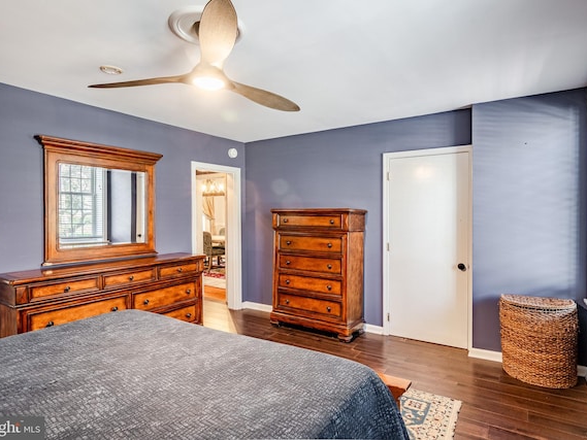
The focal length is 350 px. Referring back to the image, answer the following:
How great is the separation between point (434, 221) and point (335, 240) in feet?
3.52

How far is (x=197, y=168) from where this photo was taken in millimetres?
4560

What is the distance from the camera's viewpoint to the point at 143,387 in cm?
124

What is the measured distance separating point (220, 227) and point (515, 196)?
26.0ft

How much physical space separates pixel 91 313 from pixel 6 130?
163 centimetres

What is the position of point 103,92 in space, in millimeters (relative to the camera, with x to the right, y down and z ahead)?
(-1621, -1094, 3071)

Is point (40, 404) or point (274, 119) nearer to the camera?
point (40, 404)

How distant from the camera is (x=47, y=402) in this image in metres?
1.15

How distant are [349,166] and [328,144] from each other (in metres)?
0.41

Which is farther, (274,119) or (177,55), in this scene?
(274,119)

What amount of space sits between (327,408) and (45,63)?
2839mm

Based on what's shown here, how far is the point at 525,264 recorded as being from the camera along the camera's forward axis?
10.1ft

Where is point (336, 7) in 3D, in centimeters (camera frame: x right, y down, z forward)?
(22, -107, 177)

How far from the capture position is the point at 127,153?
3.70 m

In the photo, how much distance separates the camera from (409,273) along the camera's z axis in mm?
3887

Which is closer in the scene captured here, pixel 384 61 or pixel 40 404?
pixel 40 404

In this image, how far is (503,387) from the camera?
9.00 feet

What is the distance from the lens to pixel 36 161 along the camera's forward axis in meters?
3.09

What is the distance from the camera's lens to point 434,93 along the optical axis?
3023 millimetres

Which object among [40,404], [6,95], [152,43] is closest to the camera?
[40,404]

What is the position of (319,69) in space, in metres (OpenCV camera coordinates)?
(0.19, -1.08, 2.53)

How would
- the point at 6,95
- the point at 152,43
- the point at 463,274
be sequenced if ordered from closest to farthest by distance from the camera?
1. the point at 152,43
2. the point at 6,95
3. the point at 463,274

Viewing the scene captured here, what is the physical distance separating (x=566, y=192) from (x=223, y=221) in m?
8.23
